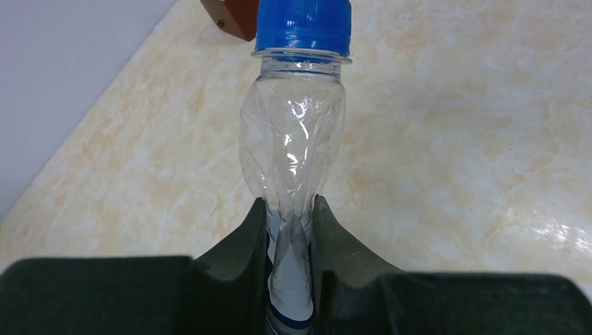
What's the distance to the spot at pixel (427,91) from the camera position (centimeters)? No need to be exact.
roughly 31 centimeters

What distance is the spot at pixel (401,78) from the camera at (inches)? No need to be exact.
roughly 13 inches

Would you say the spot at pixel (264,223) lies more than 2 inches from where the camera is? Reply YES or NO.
YES

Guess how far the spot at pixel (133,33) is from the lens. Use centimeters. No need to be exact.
roughly 60 centimeters

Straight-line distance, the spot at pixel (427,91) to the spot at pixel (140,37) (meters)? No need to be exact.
roughly 0.55 meters

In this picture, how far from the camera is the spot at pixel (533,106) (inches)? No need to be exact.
roughly 11 inches

